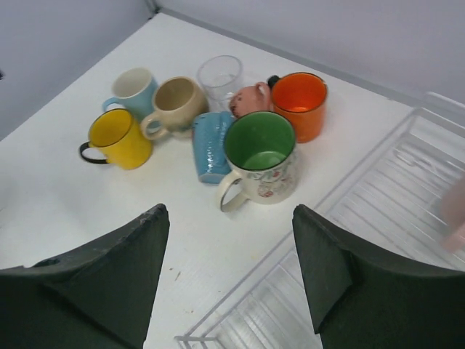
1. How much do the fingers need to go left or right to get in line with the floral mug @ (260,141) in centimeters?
right 4.5 cm
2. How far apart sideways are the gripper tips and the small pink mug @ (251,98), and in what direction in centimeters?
right 3.1 cm
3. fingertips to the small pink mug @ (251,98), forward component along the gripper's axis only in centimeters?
~33.3 cm
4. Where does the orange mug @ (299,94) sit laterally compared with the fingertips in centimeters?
right 11.5 cm
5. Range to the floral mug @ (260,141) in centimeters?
~46.4 cm
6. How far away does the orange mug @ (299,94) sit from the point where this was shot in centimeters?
~49.0 cm
